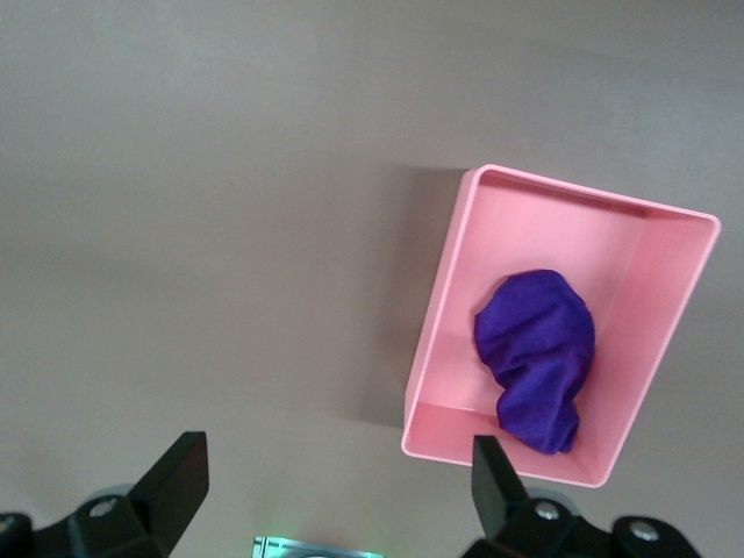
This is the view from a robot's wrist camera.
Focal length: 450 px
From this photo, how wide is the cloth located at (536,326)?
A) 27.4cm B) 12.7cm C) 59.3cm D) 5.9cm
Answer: B) 12.7cm
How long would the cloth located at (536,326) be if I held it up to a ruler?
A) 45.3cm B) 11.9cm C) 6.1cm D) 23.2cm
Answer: D) 23.2cm
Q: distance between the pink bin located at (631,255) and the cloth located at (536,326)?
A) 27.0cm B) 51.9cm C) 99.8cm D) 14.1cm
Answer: D) 14.1cm
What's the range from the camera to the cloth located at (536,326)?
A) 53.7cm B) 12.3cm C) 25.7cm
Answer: A) 53.7cm
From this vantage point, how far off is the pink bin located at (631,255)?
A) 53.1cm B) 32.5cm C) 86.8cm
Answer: A) 53.1cm
